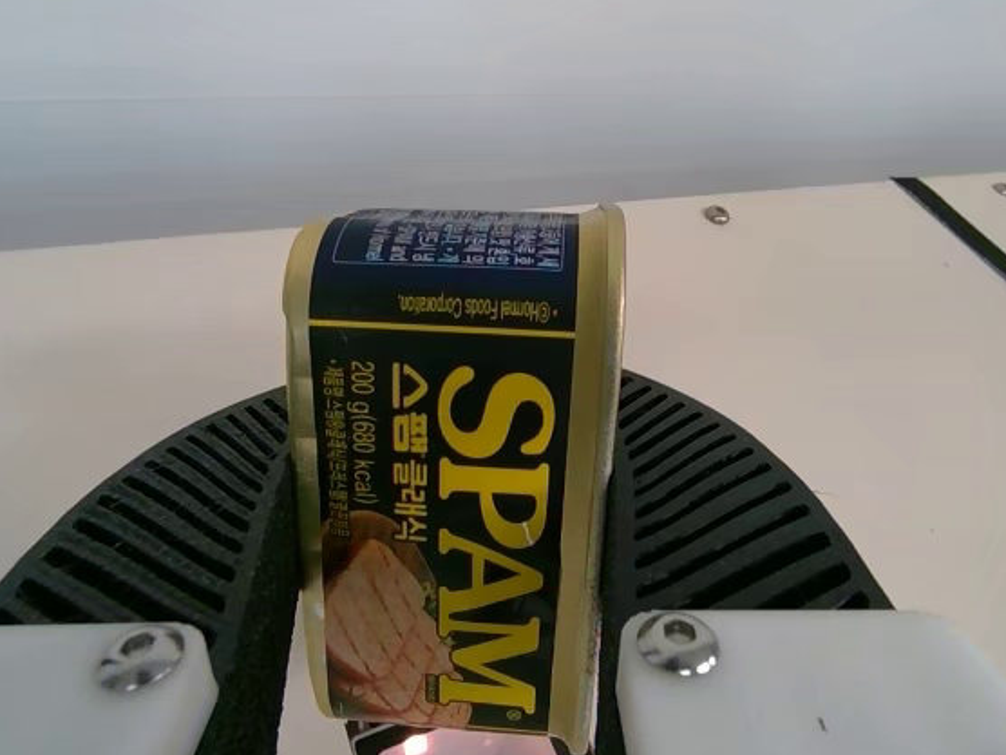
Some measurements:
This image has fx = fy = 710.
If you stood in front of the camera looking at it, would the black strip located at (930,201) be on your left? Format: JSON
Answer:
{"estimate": "yes"}
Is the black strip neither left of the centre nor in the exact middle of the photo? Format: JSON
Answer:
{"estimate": "yes"}
